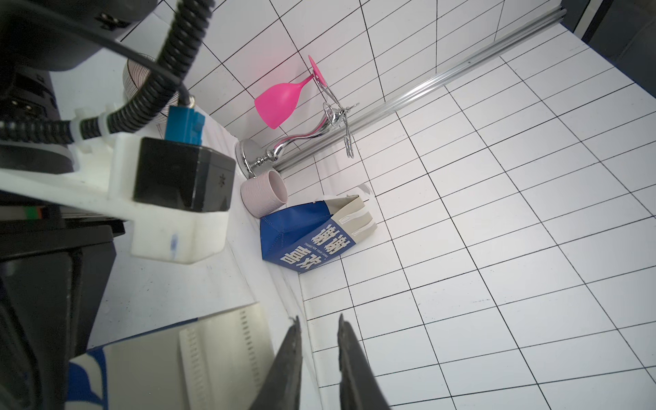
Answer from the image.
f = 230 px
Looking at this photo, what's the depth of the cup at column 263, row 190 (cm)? Depth: 57.1 cm.
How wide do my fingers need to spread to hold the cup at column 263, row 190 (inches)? 4.7 in wide.
